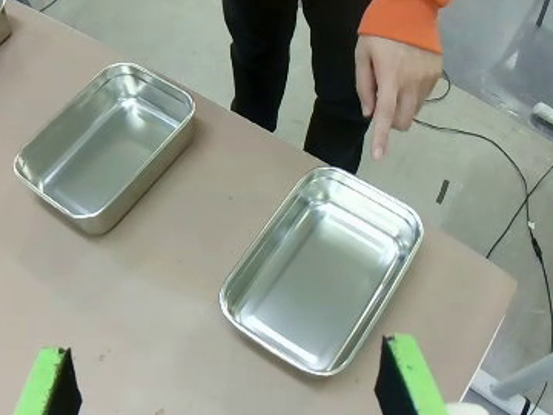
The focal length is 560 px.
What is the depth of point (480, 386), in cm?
121.0
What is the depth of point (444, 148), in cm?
160.4
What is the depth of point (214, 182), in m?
0.583
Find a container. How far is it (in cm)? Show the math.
Pixel: (114, 139)
Endpoints: (51, 206), (164, 80)
Apparent size = √((164 - 51)² + (206 - 80)²) = 169 px
Physical size ≈ 18.4 cm
Depth = focal length × physical size / apparent size = 560 × 18.4 / 169 = 61.0 cm
